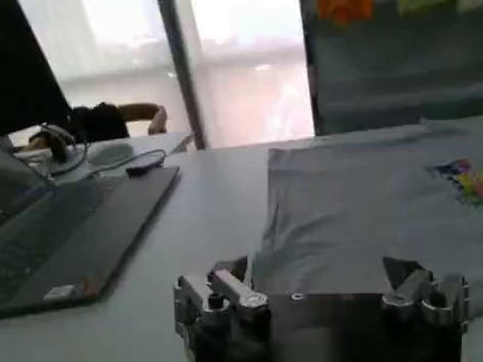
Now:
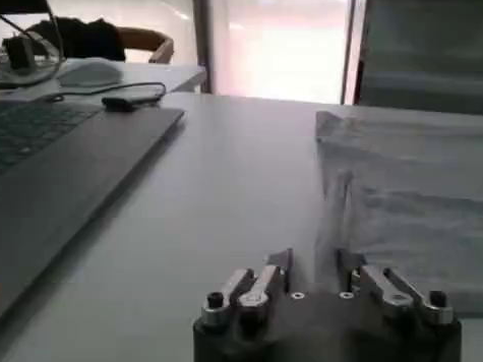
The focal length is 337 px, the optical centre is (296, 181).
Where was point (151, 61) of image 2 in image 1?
[150, 132]
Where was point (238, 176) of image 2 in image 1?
[217, 201]
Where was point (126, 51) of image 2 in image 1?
[128, 124]
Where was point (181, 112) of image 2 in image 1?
[177, 168]
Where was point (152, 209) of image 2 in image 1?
[168, 227]
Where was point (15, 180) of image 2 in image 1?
[90, 226]
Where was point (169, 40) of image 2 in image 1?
[161, 108]
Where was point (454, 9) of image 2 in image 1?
[389, 37]
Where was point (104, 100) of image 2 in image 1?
[127, 170]
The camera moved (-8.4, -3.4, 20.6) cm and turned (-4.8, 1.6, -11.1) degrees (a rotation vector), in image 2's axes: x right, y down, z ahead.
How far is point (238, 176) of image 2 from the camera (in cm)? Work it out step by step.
In image 1: (217, 201)
Lens distortion: small
Corrected for the turn = (217, 201) rotated by (4.8, -1.6, 11.1) degrees = (207, 156)
Shift in x = 207 - 238 = -31 px
Pixels from centre = 207 - 296 = -89 px
Depth = (focal length × move right - pixels from centre × move ahead) / shift = (337 × (-8.4) - (-89) × 20.6) / (-31) = (-2830.8 - (-1833.4)) / (-31) = -997.4 / (-31) = 32.2 cm
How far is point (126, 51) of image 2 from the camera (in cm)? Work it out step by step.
In image 1: (128, 124)
Lens distortion: small
Corrected for the turn = (128, 124) rotated by (4.8, -1.6, 11.1) degrees = (130, 60)
Shift in y = 60 - 51 = 9 px, too small to triangulate
Estimated depth ≈ 157.7 cm
